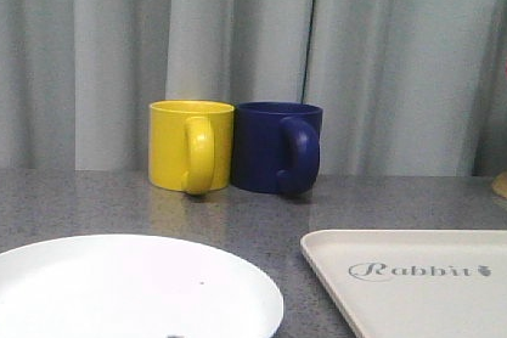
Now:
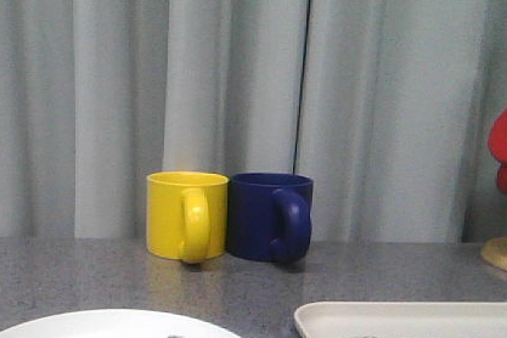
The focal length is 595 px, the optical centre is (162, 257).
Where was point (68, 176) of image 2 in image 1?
[68, 106]
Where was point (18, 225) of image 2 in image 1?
[17, 157]
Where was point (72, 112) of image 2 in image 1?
[71, 36]
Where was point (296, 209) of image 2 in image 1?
[304, 138]
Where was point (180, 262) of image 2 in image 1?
[184, 193]
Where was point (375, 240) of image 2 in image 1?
[384, 172]
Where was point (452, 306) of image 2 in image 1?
[463, 234]
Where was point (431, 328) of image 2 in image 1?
[440, 256]
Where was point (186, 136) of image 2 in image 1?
[191, 63]
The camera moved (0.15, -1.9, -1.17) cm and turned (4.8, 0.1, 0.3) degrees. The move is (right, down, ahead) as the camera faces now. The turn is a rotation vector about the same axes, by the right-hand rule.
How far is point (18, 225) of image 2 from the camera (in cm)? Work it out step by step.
In image 1: (17, 157)
Lens distortion: small
Corrected for the turn = (17, 157) rotated by (-4.8, -0.1, -0.3) degrees = (17, 208)
Shift in y = 208 - 225 = -17 px
Pixels from centre = 208 - 257 = -49 px
Depth = (focal length × move down - pixels from centre × move ahead) / shift = (595 × (-1.9) - (-49) × (-1.17)) / (-17) = (-1130.5 - 57.33) / (-17) = -1187.83 / (-17) = 69.9 cm
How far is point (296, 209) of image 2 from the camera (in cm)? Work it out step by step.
In image 1: (304, 138)
Lens distortion: small
Corrected for the turn = (304, 138) rotated by (-4.8, -0.1, -0.3) degrees = (301, 188)
Shift in y = 188 - 209 = -21 px
Pixels from centre = 188 - 257 = -69 px
Depth = (focal length × move down - pixels from centre × move ahead) / shift = (595 × (-1.9) - (-69) × (-1.17)) / (-21) = (-1130.5 - 80.73) / (-21) = -1211.23 / (-21) = 57.7 cm
